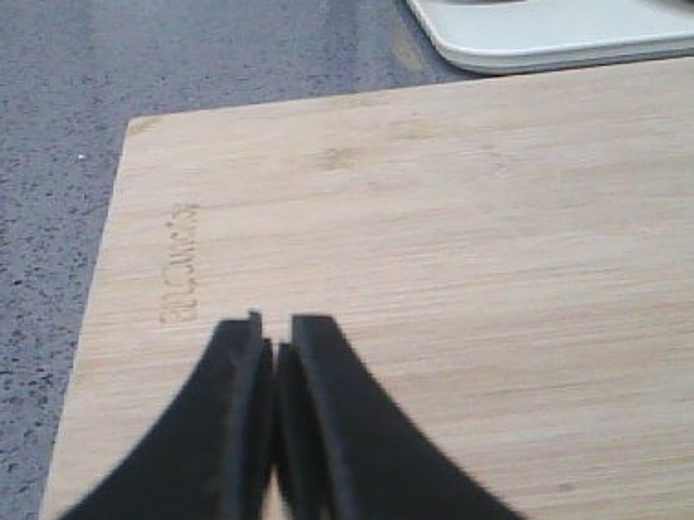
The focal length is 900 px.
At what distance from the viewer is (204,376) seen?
9.6cm

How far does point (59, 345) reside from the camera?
259 millimetres

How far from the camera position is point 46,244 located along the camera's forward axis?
0.31m

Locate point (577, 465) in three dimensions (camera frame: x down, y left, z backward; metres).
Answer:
(0.040, -0.045, -0.189)

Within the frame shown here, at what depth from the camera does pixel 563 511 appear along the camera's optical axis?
0.18m

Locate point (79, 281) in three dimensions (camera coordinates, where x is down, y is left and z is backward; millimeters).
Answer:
(7, 86, -288)

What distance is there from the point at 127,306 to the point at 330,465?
0.17m

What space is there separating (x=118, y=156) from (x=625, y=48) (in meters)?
0.23

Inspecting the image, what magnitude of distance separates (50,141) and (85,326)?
0.18 m

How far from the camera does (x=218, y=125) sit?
0.35 meters

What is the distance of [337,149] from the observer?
32.3 centimetres

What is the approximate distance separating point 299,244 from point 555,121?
123 millimetres

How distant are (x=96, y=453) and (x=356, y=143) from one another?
0.545 ft

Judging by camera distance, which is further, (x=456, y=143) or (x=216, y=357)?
(x=456, y=143)

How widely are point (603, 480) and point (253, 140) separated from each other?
19.3 cm

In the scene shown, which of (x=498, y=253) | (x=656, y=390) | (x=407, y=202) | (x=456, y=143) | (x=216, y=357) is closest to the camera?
(x=216, y=357)

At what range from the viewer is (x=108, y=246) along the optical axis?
0.892 feet

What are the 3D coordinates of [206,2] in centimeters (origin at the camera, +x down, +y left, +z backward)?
(-16.7, 9.1, -57.0)

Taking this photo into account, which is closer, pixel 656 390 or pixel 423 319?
pixel 656 390

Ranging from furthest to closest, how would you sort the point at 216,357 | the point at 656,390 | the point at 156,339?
the point at 156,339
the point at 656,390
the point at 216,357

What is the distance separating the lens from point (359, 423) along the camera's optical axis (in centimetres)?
8.6

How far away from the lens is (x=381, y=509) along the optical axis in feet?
0.23
